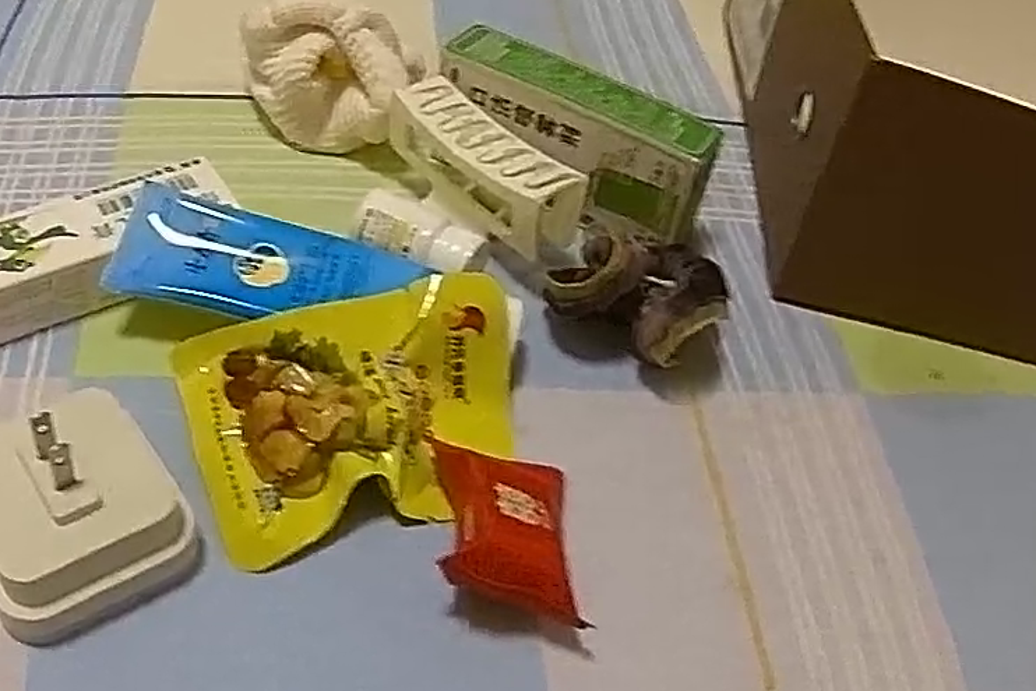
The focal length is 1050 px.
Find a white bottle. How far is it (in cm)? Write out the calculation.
Pixel: (405, 225)
Opposite edges: (359, 207), (483, 254)
Size in pixels = √((483 − 359)² + (254 − 207)²) = 133 px
Actual size ≈ 4.8 cm
Depth = focal length × actual size ÷ size in pixels = 1050 × 4.8 ÷ 133 = 37.9 cm
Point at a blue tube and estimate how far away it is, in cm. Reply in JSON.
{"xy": [189, 250], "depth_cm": 34.8}
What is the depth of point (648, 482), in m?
0.339
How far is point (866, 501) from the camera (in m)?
0.341
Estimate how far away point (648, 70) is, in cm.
48.8
